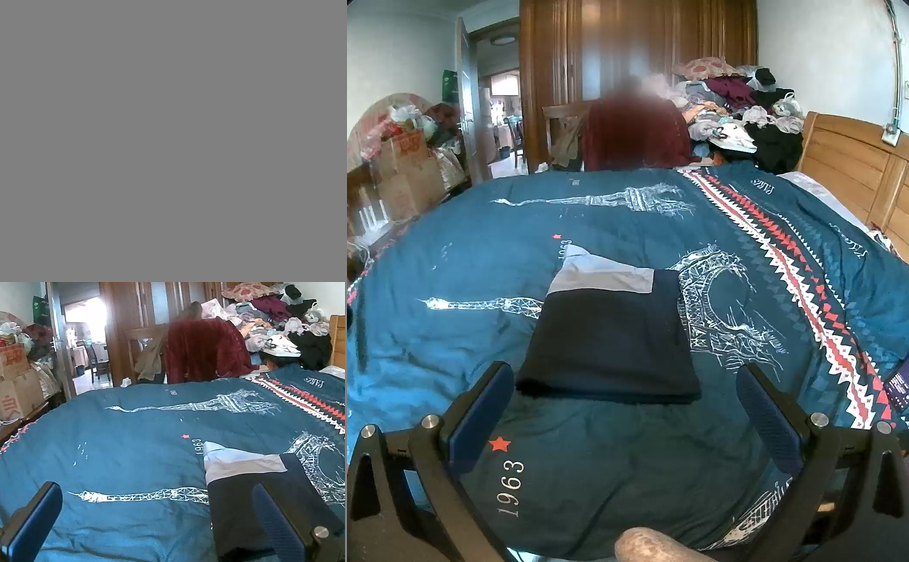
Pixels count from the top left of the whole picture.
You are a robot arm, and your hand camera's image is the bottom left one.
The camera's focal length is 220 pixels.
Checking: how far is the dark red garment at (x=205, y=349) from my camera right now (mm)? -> roughly 1567 millimeters
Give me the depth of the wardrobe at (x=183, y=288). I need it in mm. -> roughly 1884 millimeters
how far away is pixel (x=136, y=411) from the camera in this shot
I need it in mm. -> roughly 918 millimeters
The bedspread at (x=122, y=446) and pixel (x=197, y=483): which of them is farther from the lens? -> the bedspread at (x=122, y=446)
